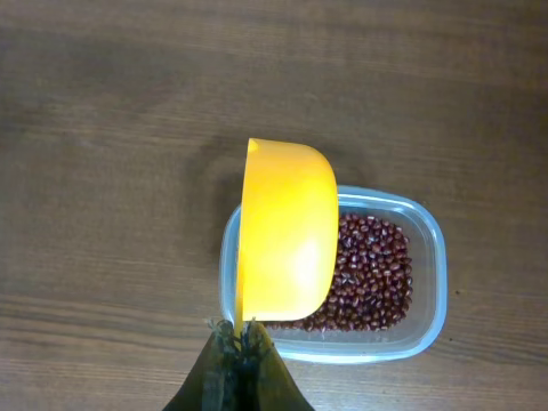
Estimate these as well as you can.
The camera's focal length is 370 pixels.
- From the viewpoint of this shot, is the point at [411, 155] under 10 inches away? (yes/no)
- no
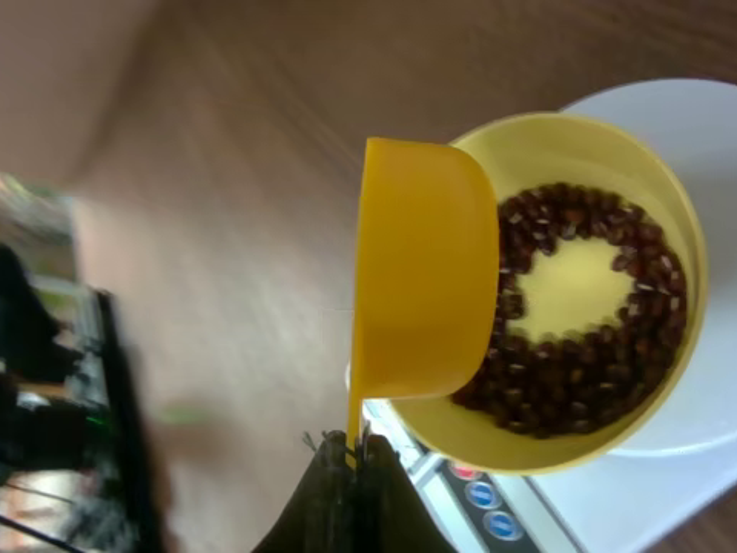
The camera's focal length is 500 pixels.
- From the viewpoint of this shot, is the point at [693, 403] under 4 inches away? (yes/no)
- no
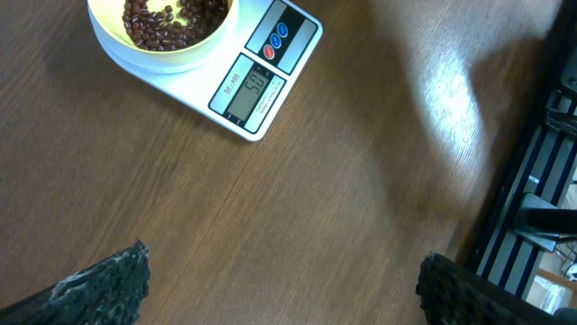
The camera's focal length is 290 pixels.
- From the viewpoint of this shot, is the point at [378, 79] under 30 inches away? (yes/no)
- yes
